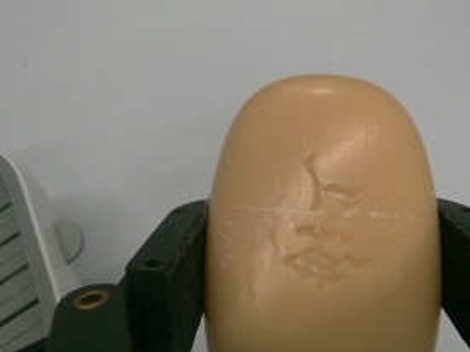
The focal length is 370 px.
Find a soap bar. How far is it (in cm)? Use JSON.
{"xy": [322, 271], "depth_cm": 7.6}
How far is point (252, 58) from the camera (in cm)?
26.7
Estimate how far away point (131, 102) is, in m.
0.24
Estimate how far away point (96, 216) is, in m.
0.20
